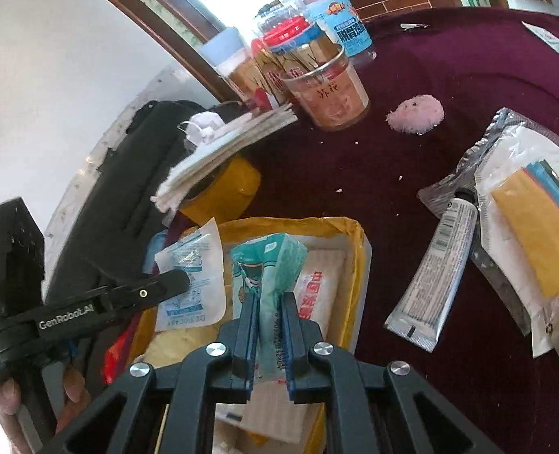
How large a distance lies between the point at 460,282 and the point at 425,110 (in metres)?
0.153

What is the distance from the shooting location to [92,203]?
91.3 cm

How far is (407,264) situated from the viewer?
15.3 centimetres

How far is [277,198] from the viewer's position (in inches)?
10.49

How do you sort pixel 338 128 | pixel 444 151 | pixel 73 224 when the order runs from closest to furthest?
pixel 444 151, pixel 338 128, pixel 73 224

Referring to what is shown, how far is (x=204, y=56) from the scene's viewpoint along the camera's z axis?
312 mm

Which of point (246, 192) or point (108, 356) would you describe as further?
point (108, 356)

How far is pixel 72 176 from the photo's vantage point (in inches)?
36.90

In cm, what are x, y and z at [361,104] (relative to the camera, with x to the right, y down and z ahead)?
(9.3, -13.9, 24.7)

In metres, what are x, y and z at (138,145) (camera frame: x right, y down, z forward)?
(-0.688, -0.408, 1.039)

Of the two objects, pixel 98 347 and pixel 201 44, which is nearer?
pixel 98 347

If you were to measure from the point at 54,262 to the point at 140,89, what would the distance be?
1102 millimetres

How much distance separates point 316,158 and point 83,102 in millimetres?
1427

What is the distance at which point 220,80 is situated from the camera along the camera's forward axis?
54.56 inches

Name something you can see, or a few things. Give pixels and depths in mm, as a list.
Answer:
- white tube (433, 278): 128 mm
- packet (193, 274): 181 mm
- black bag (141, 177): 1018 mm
- teal tissue pack (266, 270): 113 mm
- pink fluffy puff (417, 114): 186 mm

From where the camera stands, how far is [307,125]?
1.016ft

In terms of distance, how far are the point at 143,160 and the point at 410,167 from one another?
3.834 ft

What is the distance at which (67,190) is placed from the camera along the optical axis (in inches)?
36.01
